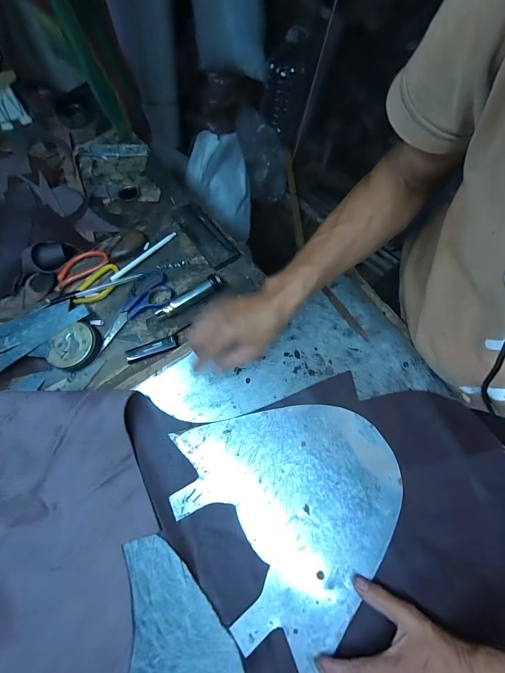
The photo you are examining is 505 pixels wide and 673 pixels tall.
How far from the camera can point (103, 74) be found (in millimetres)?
599

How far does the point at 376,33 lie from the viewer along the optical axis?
1171 millimetres

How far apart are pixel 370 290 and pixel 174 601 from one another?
0.494 meters

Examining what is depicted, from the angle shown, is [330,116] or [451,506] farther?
[330,116]

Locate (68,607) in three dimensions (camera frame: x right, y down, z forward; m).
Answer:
(-0.215, 0.318, 0.343)

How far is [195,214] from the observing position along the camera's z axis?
55.1cm

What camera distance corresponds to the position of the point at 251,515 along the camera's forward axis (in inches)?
14.76

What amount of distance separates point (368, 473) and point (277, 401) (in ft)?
0.495

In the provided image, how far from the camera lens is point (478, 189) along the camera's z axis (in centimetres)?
23.1

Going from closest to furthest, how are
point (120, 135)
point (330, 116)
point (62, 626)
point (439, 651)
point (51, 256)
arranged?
point (439, 651), point (62, 626), point (51, 256), point (120, 135), point (330, 116)

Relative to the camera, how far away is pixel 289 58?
1.246 metres

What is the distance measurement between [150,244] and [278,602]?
561 millimetres

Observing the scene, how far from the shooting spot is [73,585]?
1.151 ft

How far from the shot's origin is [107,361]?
0.468m

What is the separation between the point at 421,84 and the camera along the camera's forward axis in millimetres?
214

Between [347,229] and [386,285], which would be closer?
[347,229]

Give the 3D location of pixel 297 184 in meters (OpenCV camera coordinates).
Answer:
(0.248, -0.834, 1.601)

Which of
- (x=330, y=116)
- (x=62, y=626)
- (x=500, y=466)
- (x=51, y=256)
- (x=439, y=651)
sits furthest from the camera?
(x=330, y=116)

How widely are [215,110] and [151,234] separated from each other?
1.343m

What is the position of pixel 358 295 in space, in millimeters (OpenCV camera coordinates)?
(168, -64, 462)

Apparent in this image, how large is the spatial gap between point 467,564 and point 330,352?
1.016 feet

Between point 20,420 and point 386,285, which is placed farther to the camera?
point 386,285

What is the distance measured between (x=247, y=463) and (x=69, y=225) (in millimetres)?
545
